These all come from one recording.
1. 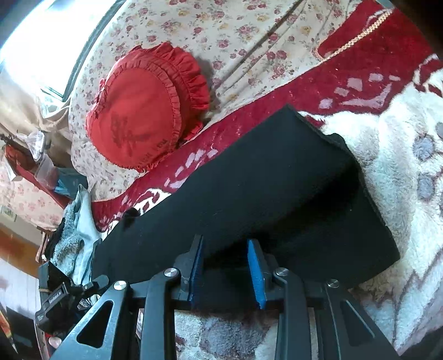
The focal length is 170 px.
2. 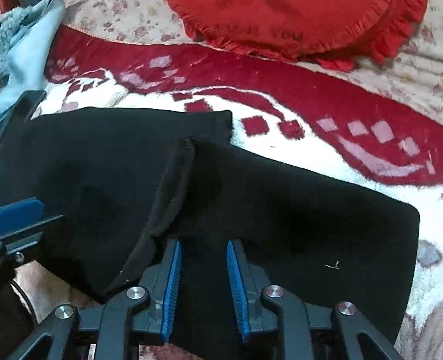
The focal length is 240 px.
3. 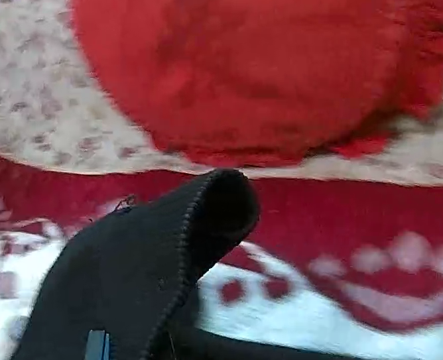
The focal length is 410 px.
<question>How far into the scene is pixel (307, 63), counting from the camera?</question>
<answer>~34.9cm</answer>
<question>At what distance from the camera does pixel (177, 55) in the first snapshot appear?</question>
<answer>~27.5cm</answer>
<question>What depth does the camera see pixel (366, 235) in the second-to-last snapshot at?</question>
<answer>~10.7cm</answer>
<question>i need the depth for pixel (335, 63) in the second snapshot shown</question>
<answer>~30.3cm</answer>
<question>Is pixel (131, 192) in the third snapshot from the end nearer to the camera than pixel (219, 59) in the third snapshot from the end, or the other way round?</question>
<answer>pixel (219, 59) in the third snapshot from the end</answer>
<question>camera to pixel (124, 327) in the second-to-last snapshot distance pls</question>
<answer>~5.7cm</answer>
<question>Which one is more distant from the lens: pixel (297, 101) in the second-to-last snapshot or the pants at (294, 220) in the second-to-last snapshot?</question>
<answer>pixel (297, 101) in the second-to-last snapshot</answer>
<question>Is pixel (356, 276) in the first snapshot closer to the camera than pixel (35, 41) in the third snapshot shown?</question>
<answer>yep</answer>
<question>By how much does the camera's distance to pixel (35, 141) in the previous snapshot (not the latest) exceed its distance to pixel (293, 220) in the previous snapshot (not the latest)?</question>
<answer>~7.7cm</answer>
